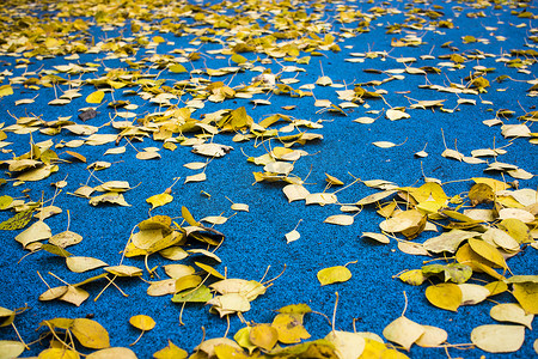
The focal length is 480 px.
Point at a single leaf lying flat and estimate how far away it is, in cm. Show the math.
Pixel: (499, 338)
Opposite edges: (471, 338), (524, 338)
Size in pixels = 524 − 471 = 53 px
Real size ≈ 5.6 cm
Distance from the camera = focal length × real size / size in pixels = 480 × 5.6 / 53 = 50.7 cm
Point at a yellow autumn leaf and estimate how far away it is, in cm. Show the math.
Pixel: (488, 251)
Opposite edges: (469, 239), (507, 266)
Size in pixels = √((507 − 469)² + (266 − 239)²) = 47 px
Real size ≈ 5.7 cm
Distance from the camera = focal length × real size / size in pixels = 480 × 5.7 / 47 = 58.2 cm
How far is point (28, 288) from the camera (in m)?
0.59
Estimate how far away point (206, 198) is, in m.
0.75
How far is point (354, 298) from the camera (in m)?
0.57
